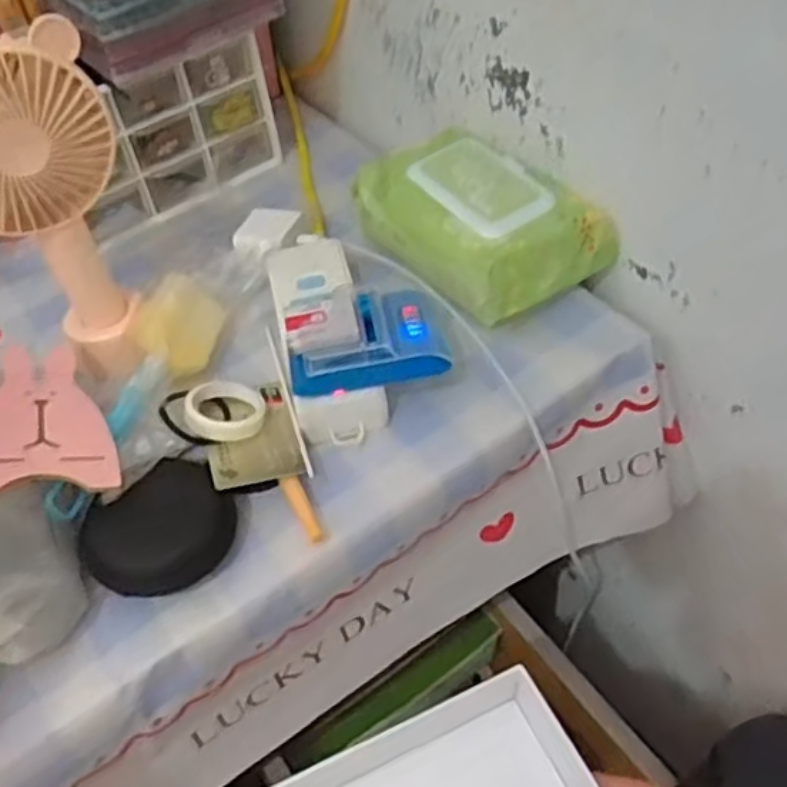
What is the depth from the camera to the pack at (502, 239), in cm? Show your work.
Edge pixels: (395, 152), (572, 287)
Physical span across the view ≈ 15.1 cm
Apparent span = √((572 − 395)² + (287 − 152)²) = 223 px
Focal length ≈ 820 px
Distance = focal length × physical span ÷ apparent span = 820 × 15.1 ÷ 223 = 55.5 cm
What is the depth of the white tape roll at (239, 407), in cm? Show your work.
Edge pixels: (183, 411), (266, 411)
Physical span across the view ≈ 4.8 cm
Apparent span = 266 − 183 = 83 px
Distance = focal length × physical span ÷ apparent span = 820 × 4.8 ÷ 83 = 47.4 cm
